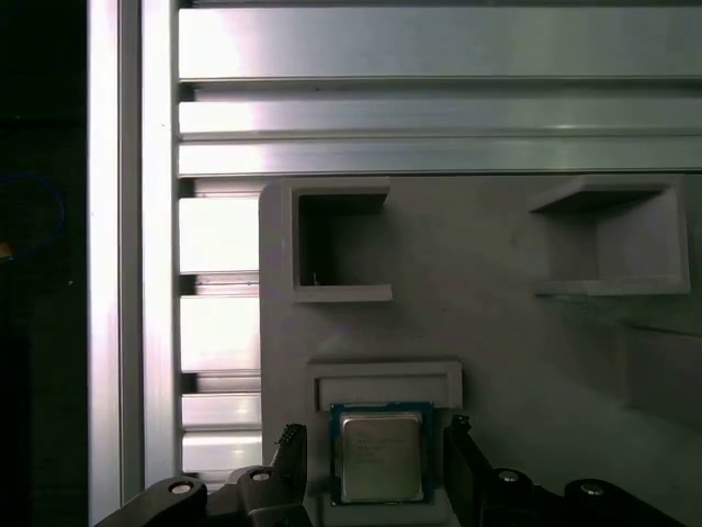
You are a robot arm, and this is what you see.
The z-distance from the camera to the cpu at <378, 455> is 15.6 cm.
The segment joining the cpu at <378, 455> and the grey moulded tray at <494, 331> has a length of 6.5 cm.
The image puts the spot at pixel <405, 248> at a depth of 17.4 cm.
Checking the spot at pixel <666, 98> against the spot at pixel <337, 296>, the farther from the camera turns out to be the spot at pixel <666, 98>.
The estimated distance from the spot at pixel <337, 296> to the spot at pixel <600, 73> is 15.2 cm.
